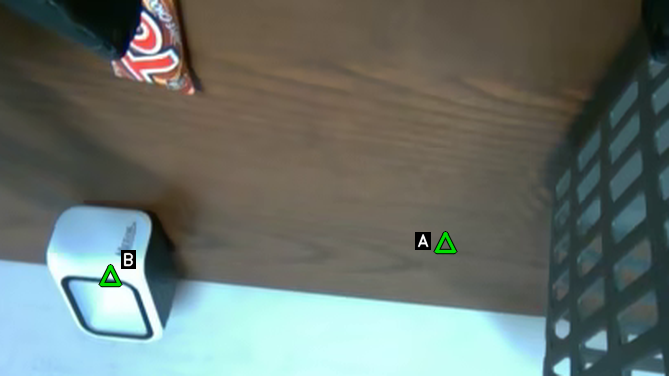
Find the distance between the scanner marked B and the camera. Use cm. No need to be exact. 48 cm
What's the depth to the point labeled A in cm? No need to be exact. 48 cm
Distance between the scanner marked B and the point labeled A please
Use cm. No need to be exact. 30 cm
